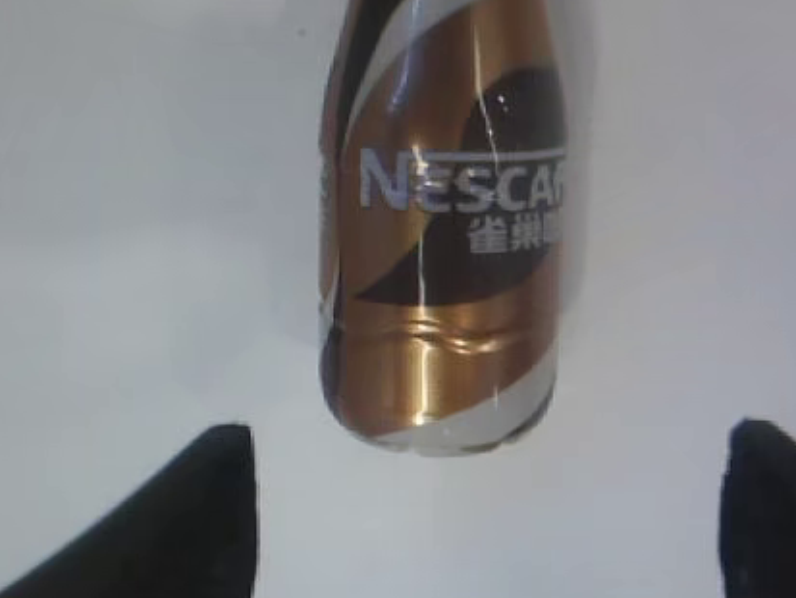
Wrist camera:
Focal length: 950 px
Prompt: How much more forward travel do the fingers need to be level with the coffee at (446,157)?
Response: 3.4 inches ahead.

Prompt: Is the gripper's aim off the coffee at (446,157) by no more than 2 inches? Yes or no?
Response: yes

